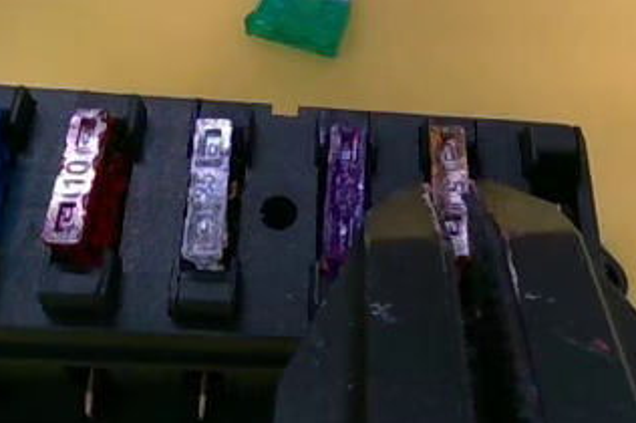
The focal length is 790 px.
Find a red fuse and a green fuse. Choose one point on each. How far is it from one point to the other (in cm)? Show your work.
Red fuse: pixel (87, 202), depth ~ 10.2 cm
Green fuse: pixel (296, 17), depth ~ 15.0 cm
Gap in the image plane ~ 3.8 cm
Depth gap = 15.0 - 10.2 = 4.8 cm
Total distance = sqrt(gap in the image plane**2 + depth gap**2) = sqrt(3.8**2 + 4.8**2) = 6.1 cm
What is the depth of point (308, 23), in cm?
15.0
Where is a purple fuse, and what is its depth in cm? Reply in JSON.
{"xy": [347, 144], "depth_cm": 11.6}
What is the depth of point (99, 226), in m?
0.103
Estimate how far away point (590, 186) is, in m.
0.120
